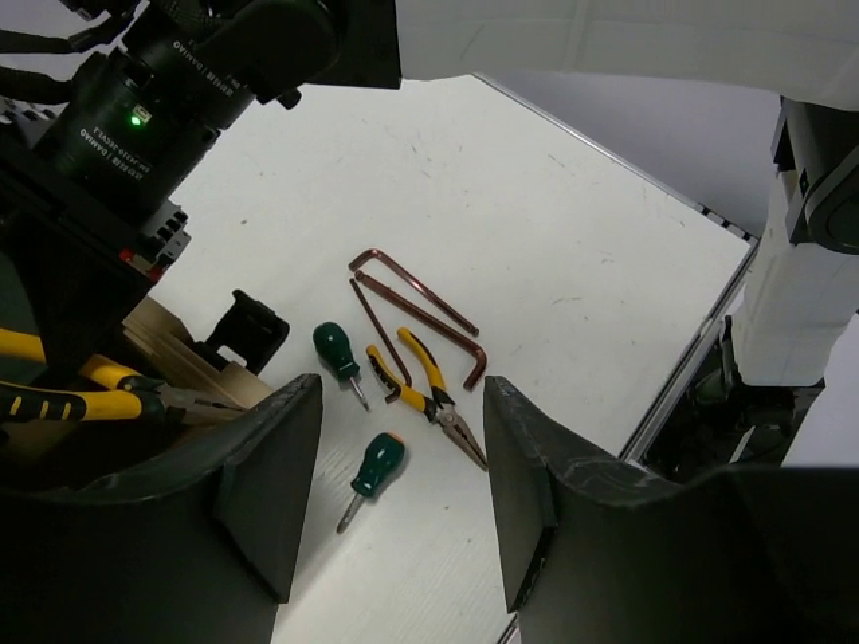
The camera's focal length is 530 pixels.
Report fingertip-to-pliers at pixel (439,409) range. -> Around 14.8 in, I'd say.
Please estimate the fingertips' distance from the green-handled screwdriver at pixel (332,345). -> 14.9 in away.
